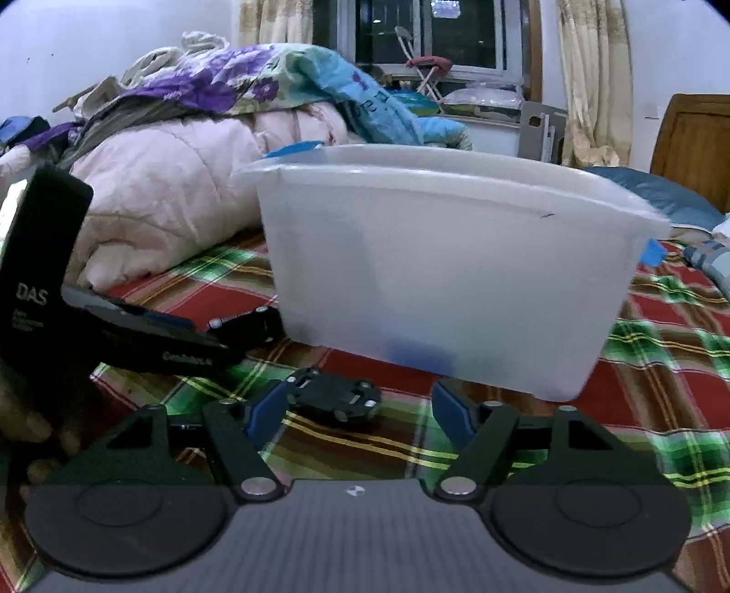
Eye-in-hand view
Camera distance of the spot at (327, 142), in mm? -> about 452 mm
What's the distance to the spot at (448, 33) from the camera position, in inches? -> about 76.6 in
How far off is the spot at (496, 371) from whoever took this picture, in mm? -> about 211 mm
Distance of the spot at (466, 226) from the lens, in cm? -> about 16.5 cm
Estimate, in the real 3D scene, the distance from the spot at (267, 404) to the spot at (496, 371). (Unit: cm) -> about 16.1 cm
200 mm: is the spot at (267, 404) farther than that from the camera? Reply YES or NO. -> NO
